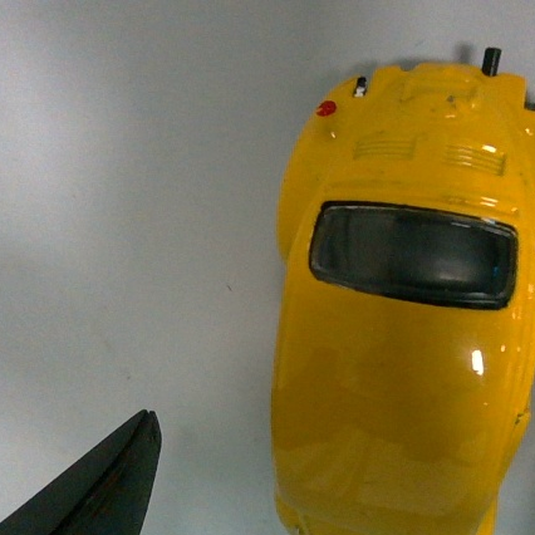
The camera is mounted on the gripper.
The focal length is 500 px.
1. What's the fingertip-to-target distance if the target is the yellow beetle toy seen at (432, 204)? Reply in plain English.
Around 5.2 centimetres to the yellow beetle toy.
